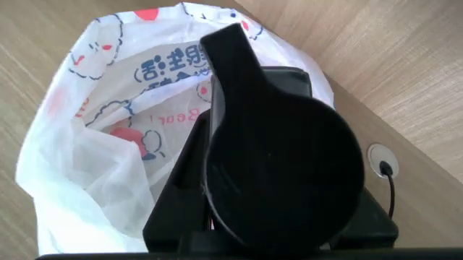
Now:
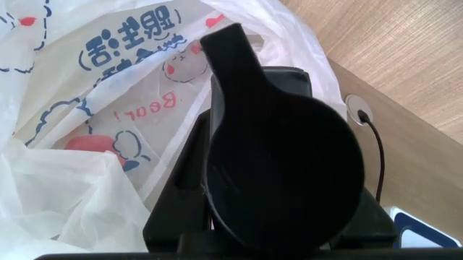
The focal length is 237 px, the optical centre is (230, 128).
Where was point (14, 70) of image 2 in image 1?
[89, 77]
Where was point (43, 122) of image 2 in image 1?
[100, 112]
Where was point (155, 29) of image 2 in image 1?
[195, 58]
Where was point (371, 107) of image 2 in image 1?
[399, 161]
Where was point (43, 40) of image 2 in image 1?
[113, 59]
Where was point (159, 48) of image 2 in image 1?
[195, 73]
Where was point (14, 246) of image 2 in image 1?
[56, 180]
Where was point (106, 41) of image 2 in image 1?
[157, 63]
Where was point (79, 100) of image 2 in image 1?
[128, 102]
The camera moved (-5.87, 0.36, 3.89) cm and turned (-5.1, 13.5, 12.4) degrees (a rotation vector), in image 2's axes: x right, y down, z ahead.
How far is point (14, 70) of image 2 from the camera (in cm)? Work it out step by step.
Match in image 1: (89, 77)
Lens distortion: small
With the camera's turn undone = (89, 77) rotated by (5.1, -13.5, -12.4) degrees = (-18, 87)
Disparity in x = -18 - 14 = -32 px
Pixels from centre = -18 - 230 = -248 px
Depth = (focal length · move right - pixels from centre · move ahead) / disparity = (237 · (-5.87) - (-248) · 3.89) / (-32) = (-1391.19 - (-964.72)) / (-32) = -426.47 / (-32) = 13.3 cm
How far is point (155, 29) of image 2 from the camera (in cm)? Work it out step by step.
Match in image 1: (195, 58)
Lens distortion: small
With the camera's turn undone = (195, 58) rotated by (5.1, -13.5, -12.4) degrees = (114, 45)
Disparity in x = 114 - 155 = -41 px
Pixels from centre = 114 - 230 = -116 px
Depth = (focal length · move right - pixels from centre · move ahead) / disparity = (237 · (-5.87) - (-116) · 3.89) / (-41) = (-1391.19 - (-451.24)) / (-41) = -939.95 / (-41) = 22.9 cm
